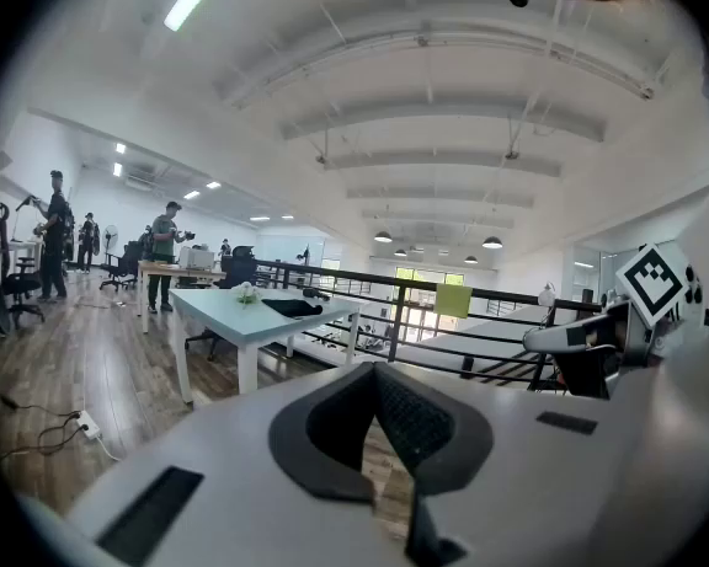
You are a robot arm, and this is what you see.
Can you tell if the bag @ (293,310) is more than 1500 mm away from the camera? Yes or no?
No
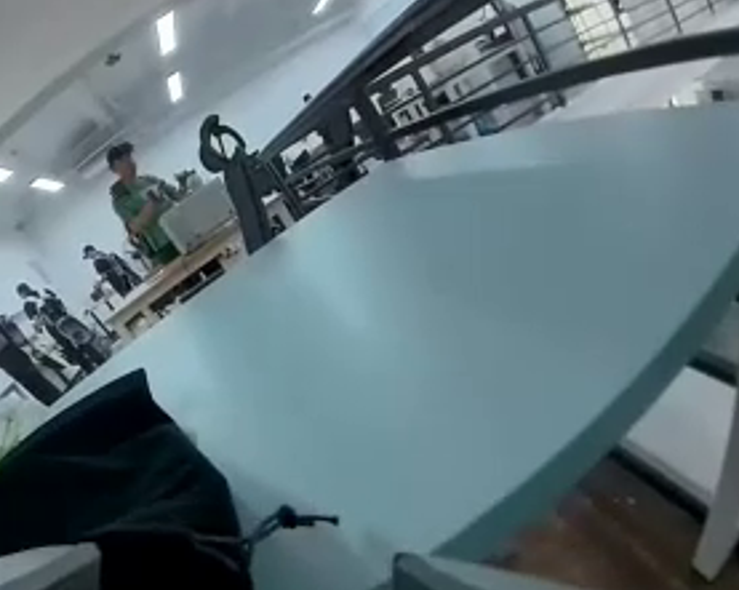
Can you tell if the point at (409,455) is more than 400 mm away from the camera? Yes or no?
No
